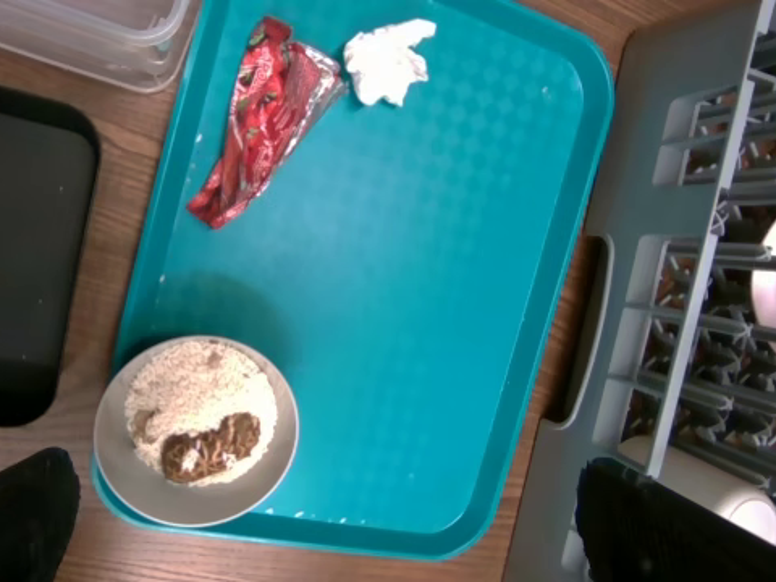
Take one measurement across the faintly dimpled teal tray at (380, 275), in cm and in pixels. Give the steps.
Physical size ≈ 30.3 cm
Opposite edges: (147, 217), (550, 317)
Size in pixels = sqrt((550 - 147)^2 + (317 - 217)^2) = 415 px
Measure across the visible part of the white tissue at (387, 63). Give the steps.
Physical size ≈ 5.1 cm
Opposite edges: (345, 63), (424, 63)
Size in pixels = 424 - 345 = 79 px
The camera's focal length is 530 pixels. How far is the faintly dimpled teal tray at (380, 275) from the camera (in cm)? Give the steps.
Distance from the camera = focal length * physical size / size in pixels = 530 * 30.3 / 415 = 38.7 cm
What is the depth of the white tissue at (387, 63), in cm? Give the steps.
Distance from the camera = focal length * physical size / size in pixels = 530 * 5.1 / 79 = 34.2 cm
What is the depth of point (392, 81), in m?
0.343
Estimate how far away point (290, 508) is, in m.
0.385
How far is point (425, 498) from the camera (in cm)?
41.2
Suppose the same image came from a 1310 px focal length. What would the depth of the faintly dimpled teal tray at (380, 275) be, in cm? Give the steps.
Distance from the camera = focal length * physical size / size in pixels = 1310 * 30.3 / 415 = 95.6 cm
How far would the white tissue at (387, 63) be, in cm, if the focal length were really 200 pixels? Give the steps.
Distance from the camera = focal length * physical size / size in pixels = 200 * 5.1 / 79 = 12.9 cm
